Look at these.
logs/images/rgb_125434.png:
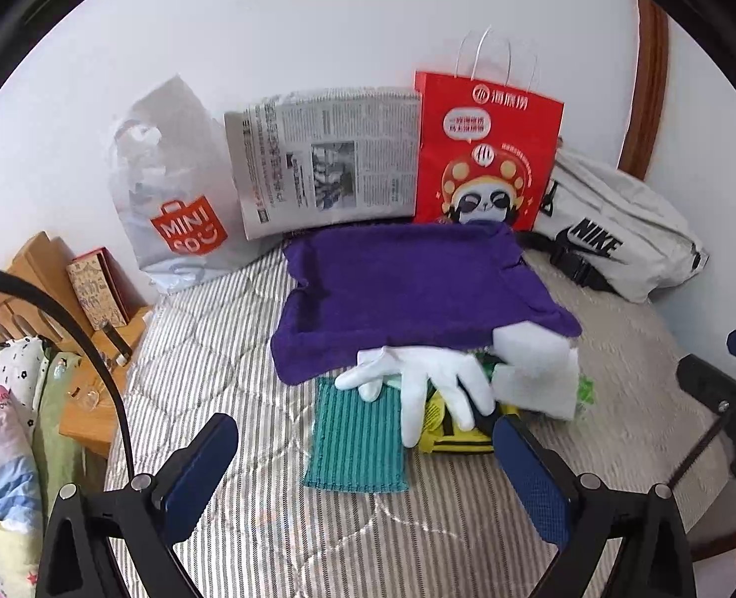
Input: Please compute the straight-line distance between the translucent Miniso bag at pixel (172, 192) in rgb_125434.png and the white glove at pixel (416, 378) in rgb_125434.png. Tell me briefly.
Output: Roughly 342 mm.
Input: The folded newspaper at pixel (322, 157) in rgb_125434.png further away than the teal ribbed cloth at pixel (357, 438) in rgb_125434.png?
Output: Yep
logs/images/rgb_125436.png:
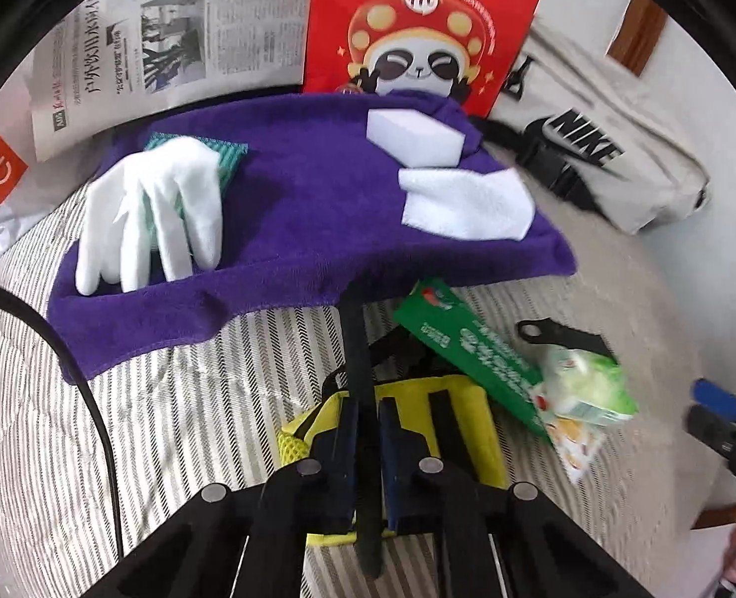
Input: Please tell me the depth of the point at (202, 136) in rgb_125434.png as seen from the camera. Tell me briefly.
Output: It's 277 mm away.
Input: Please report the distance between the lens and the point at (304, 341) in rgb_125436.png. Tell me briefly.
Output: It's 161 mm away.
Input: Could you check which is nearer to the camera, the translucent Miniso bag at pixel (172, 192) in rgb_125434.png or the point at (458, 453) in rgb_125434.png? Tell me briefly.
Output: Should be the point at (458, 453) in rgb_125434.png.
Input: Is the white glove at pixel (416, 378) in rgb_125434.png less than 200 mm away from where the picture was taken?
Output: Nope
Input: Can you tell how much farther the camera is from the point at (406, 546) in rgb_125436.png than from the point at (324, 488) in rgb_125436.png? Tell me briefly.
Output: By about 42 mm.
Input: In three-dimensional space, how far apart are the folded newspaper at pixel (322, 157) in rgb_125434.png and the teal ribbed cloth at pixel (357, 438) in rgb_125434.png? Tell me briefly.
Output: That's roughly 362 mm.
